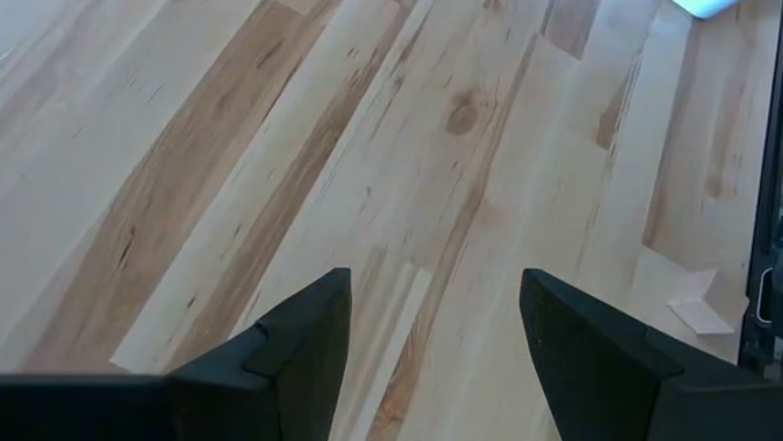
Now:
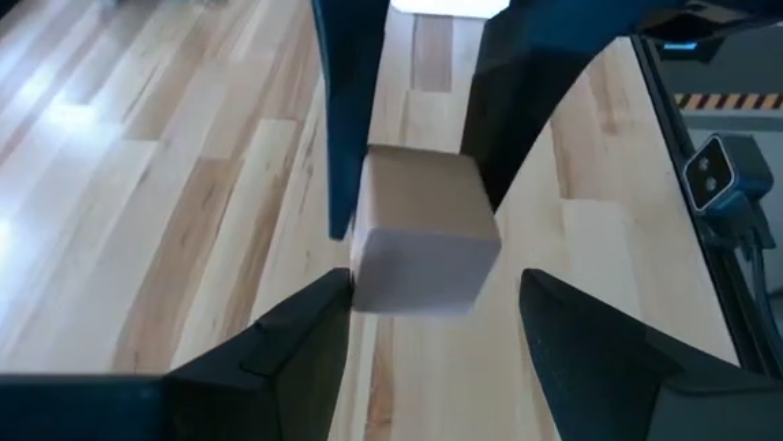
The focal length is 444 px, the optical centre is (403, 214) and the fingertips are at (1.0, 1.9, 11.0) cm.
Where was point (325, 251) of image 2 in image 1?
[390, 193]
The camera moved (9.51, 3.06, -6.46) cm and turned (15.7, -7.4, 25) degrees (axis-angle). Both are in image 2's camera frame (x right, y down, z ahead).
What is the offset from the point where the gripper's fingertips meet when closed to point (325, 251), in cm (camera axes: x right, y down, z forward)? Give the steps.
Same point in image 1: (390, 193)
Lens distortion: small
With the camera's turn undone = (390, 193) rotated by (-15.7, 7.4, -25) degrees = (465, 308)
Parallax in x = 465 - 325 = 140 px
Pixels from centre = 465 - 403 = 62 px
Depth = (focal length * move right - pixels from centre * move ahead) / parallax = (444 * 9.51 - 62 * (-6.46)) / 140 = (4222.44 - (-400.52)) / 140 = 4622.96 / 140 = 33.0 cm
Right of the camera = (x - centre x) * depth / focal length = (325 - 403) * 33.0 / 444 = -5.8 cm
Down from the camera = (y - centre y) * depth / focal length = (251 - 214) * 33.0 / 444 = 2.8 cm
From the fingertips = (right, down, depth) - fingertips = (-5.8, 2.8, 33.0) - (1.0, 1.9, 11.0) = (-6.8, 0.9, 22.0) cm
Would closing now pinch that exact spot? no
